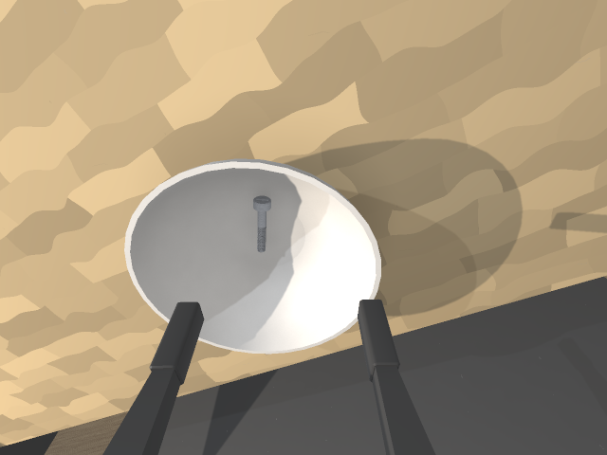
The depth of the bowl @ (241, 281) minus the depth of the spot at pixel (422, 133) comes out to 57 mm.
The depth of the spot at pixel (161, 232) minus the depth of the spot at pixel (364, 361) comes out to -478 mm.
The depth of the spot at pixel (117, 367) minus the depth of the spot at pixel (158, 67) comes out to 158 mm.
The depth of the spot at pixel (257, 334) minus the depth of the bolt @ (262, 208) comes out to 37 mm.
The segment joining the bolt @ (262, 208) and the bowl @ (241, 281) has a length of 73 mm.
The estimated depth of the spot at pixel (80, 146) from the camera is 182 mm.
